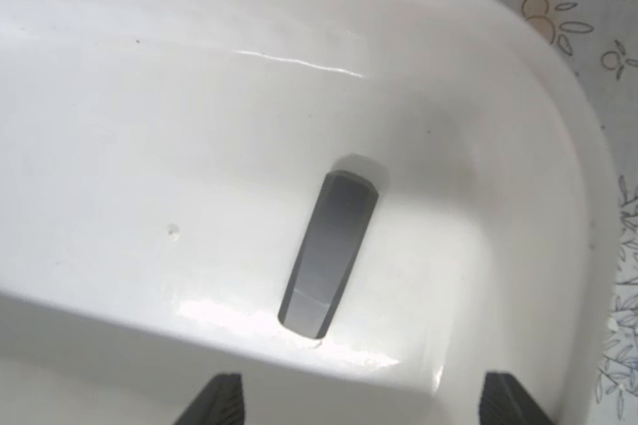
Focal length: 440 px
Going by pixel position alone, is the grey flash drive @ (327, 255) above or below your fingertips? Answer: above
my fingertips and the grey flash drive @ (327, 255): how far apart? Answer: approximately 5.8 cm
